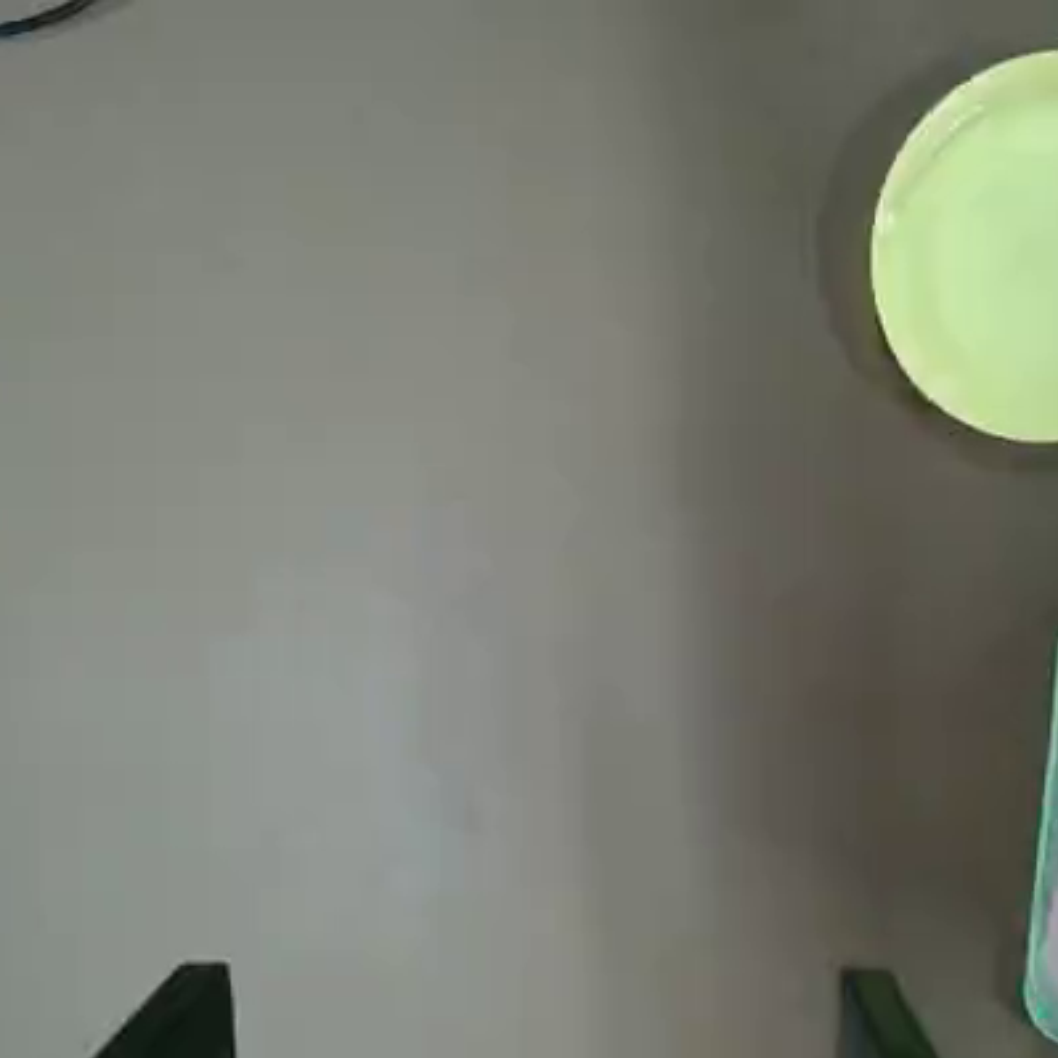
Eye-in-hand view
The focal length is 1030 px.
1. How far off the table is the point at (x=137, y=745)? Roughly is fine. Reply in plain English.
Measured up from the table, the point at (x=137, y=745) is at 0 inches.
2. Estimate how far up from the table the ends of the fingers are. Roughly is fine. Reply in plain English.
To bring its tips level with the table, the hand must descend 16 inches.
